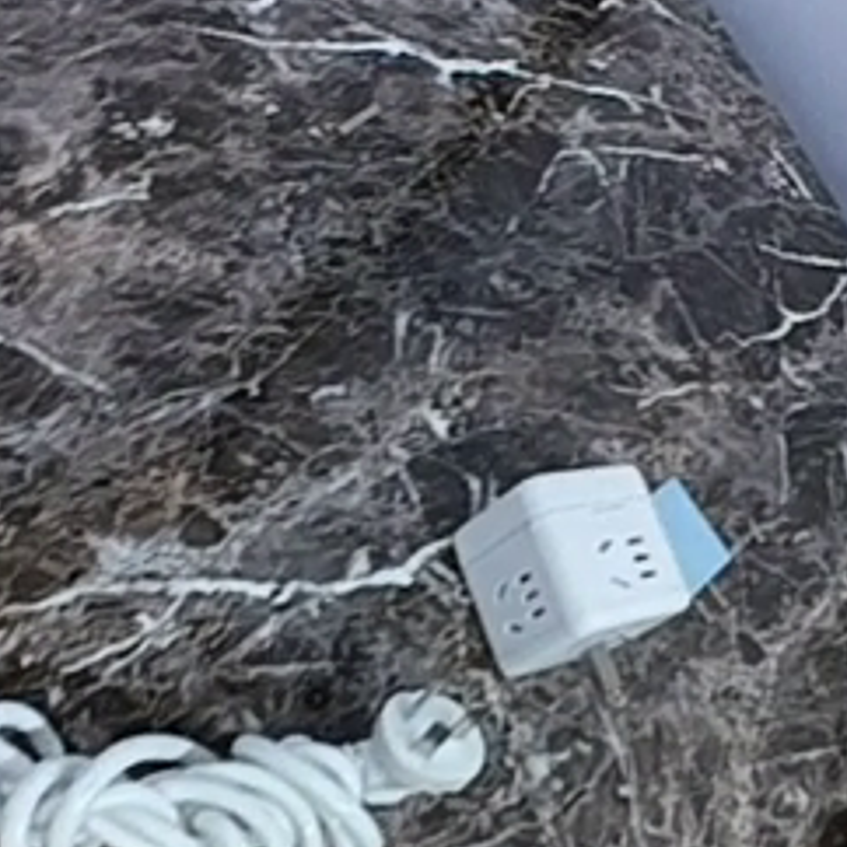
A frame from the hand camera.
<question>To centre the white cube adapter at pixel 568,558, which direction would be productive to pan, right or left?</question>
<answer>right</answer>
<question>Splitting the image down the middle and listing items per half, on which half's list, left or right, does the white cube adapter at pixel 568,558 appear?</question>
<answer>right</answer>
